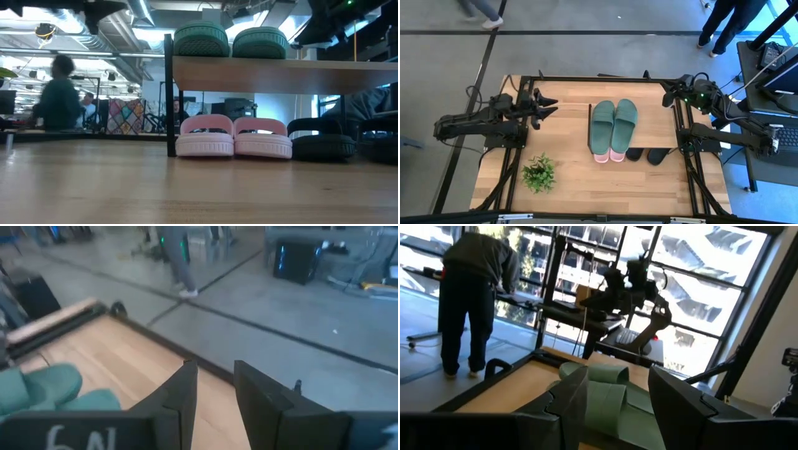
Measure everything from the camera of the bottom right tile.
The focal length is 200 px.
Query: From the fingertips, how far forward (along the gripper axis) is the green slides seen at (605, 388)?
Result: 20 cm
